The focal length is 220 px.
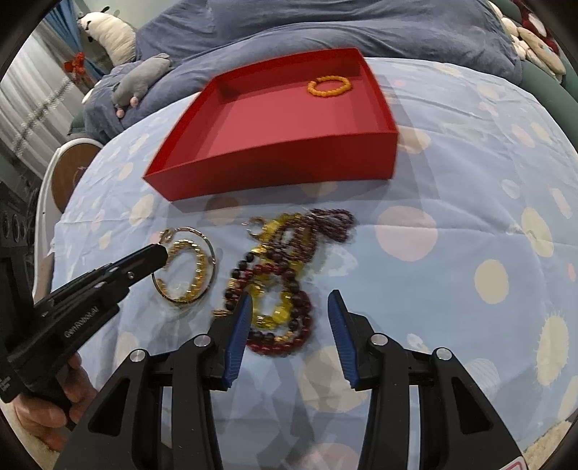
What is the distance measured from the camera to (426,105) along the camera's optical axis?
201 mm

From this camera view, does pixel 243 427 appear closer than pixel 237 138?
Yes

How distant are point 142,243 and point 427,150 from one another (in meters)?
0.321

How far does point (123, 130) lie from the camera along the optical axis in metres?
0.838

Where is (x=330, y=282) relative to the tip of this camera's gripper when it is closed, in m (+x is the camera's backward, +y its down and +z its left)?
(-0.020, -0.010, -0.026)

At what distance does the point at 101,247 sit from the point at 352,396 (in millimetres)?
364

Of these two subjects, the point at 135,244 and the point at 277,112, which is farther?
the point at 277,112

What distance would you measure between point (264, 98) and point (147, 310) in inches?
12.64

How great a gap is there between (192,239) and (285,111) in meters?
0.195

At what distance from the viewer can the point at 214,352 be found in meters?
0.074

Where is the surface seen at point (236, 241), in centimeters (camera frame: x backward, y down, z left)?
(-18.4, -0.2, 4.5)

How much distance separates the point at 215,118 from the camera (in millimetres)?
295

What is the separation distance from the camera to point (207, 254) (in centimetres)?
18.6

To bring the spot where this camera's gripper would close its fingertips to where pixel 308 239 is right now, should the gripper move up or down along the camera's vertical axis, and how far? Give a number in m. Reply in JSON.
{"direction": "up", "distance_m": 0.039}

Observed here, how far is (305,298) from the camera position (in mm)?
140

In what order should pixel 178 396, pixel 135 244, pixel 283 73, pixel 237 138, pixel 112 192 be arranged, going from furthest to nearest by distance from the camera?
pixel 112 192
pixel 283 73
pixel 237 138
pixel 135 244
pixel 178 396

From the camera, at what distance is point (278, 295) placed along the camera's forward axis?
15.5 cm

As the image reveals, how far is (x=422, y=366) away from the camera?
65 millimetres

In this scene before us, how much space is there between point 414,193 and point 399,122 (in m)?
0.102

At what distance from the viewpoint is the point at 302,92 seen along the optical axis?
269 millimetres

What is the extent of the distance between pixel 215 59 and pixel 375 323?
109.8 centimetres

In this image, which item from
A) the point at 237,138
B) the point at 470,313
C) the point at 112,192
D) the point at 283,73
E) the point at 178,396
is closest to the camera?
the point at 178,396

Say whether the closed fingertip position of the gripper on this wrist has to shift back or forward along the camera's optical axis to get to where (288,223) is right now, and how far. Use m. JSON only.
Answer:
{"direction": "forward", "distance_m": 0.043}

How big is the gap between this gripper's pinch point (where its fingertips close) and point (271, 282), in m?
0.036

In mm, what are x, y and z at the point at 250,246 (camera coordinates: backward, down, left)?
(-178, 2, 32)

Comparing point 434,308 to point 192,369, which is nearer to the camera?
point 192,369

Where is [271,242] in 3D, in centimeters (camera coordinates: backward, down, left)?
(-16.7, -0.1, 1.4)
